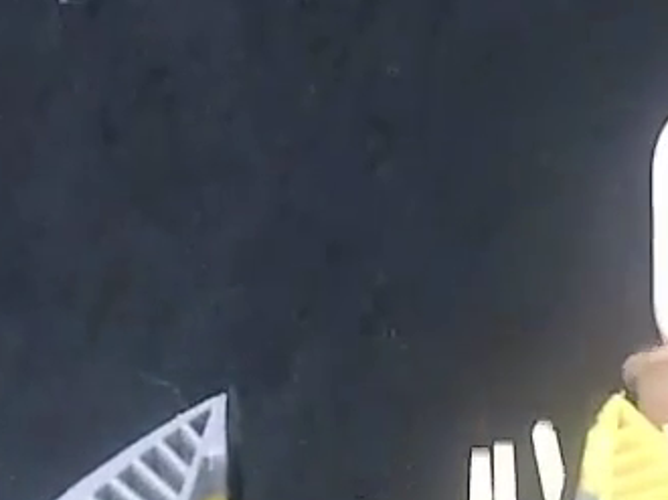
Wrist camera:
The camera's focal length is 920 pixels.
**Question:** Find the depth of the point at (462, 104).
(A) 24.3 cm (B) 13.8 cm
**Answer:** (A) 24.3 cm

**Question:** Say how far the point at (128, 278) is from the point at (207, 361).
(A) 1.8 cm (B) 2.8 cm
**Answer:** (B) 2.8 cm

**Question:** Identify the one closer to the camera: the point at (154, 450) or the point at (316, 181).
(A) the point at (154, 450) (B) the point at (316, 181)
**Answer:** (A) the point at (154, 450)

**Question:** Let me check the distance from the point at (347, 458) to the point at (316, 181).
(A) 10.2 cm (B) 7.0 cm
**Answer:** (B) 7.0 cm

**Question:** Checking: how far is the point at (347, 458) from my camera right now?
(A) 15.1 cm (B) 30.7 cm (C) 43.9 cm (D) 21.5 cm
**Answer:** (D) 21.5 cm

**Question:** If I'm looking through this camera, how far away is the point at (128, 278)?
(A) 11.2 cm (B) 15.8 cm (C) 7.9 cm (D) 22.5 cm
**Answer:** (D) 22.5 cm

